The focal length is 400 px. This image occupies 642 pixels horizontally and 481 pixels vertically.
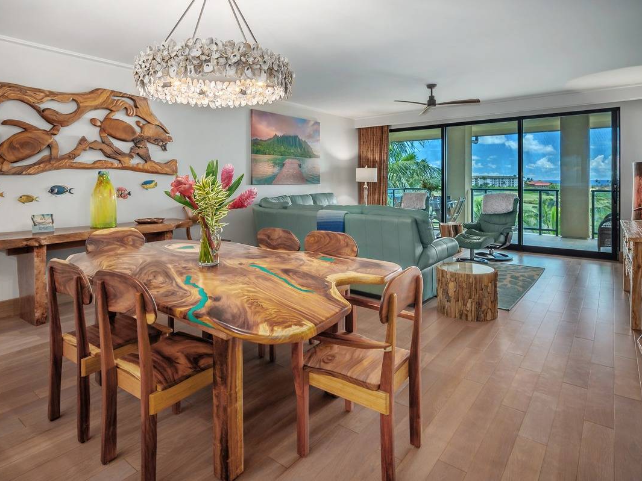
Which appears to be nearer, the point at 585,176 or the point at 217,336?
the point at 217,336

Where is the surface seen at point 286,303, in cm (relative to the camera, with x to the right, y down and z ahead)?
(-12, 22, 142)

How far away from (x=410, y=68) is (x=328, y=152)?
115 inches

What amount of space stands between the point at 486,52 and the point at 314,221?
2345 mm

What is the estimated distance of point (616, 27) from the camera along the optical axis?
3.37 m

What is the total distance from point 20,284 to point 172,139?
2160mm

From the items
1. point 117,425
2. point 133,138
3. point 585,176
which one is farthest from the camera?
point 585,176

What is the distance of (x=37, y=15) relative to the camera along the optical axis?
2.89 m

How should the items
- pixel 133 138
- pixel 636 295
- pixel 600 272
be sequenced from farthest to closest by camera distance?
pixel 600 272, pixel 133 138, pixel 636 295

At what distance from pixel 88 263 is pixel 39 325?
65.2 inches

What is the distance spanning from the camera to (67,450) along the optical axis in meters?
1.68

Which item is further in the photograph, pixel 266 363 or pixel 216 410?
pixel 266 363

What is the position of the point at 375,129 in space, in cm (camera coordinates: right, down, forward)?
(104, -213, 779)

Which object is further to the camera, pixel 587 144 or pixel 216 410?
pixel 587 144

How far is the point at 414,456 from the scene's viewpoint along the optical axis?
168 centimetres

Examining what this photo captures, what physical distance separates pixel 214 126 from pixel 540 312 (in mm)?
4224

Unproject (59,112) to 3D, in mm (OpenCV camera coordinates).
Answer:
(-2432, -1192, 3661)

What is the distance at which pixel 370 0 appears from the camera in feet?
9.16

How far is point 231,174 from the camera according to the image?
6.52ft

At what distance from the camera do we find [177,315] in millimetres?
1361

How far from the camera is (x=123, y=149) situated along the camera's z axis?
164 inches

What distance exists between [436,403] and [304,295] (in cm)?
108

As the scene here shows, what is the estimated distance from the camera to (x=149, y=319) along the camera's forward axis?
1.36 metres
